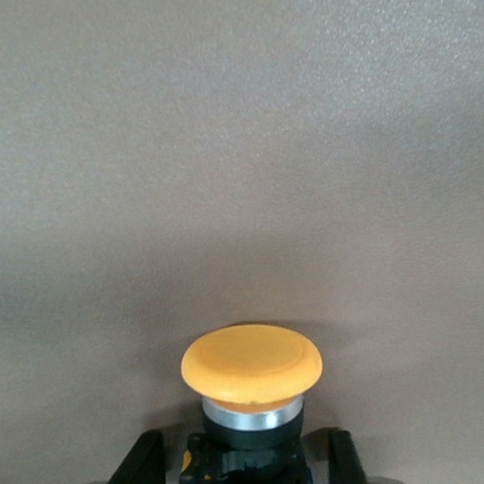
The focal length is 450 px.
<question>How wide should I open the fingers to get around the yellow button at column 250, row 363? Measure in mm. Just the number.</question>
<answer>37</answer>
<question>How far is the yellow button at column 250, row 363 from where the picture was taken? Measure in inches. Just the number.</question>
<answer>4.7</answer>
